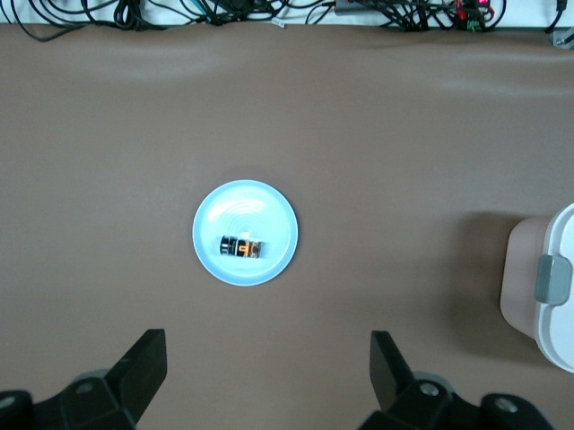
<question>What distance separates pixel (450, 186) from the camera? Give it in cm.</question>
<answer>I'd estimate 61.9 cm.</answer>
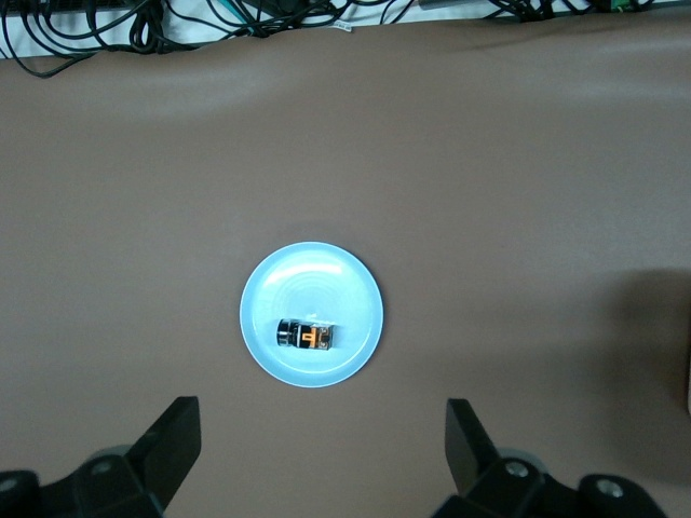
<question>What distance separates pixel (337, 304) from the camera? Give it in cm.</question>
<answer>I'd estimate 54.7 cm.</answer>
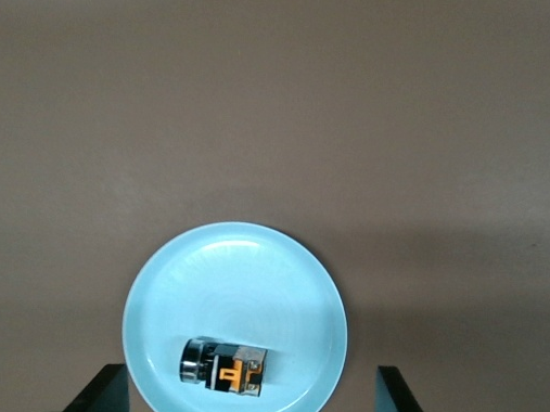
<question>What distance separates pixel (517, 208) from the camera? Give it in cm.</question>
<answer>I'd estimate 34.5 cm.</answer>
